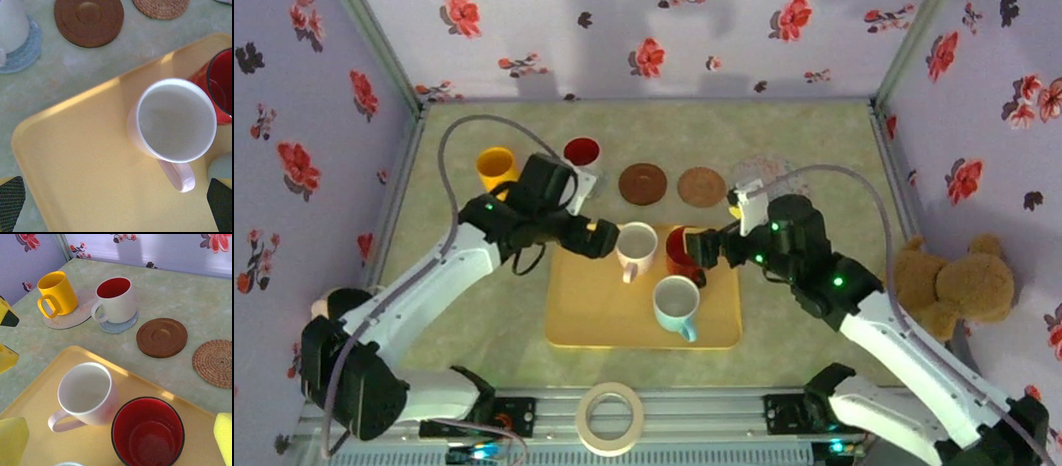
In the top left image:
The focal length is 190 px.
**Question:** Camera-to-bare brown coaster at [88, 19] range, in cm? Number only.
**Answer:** 29.5

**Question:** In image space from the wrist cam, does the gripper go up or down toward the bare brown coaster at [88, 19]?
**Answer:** up

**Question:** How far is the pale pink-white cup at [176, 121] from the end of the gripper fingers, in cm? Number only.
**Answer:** 16.7

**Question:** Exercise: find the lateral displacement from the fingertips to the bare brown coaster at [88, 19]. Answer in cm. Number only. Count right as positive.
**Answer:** -4.5

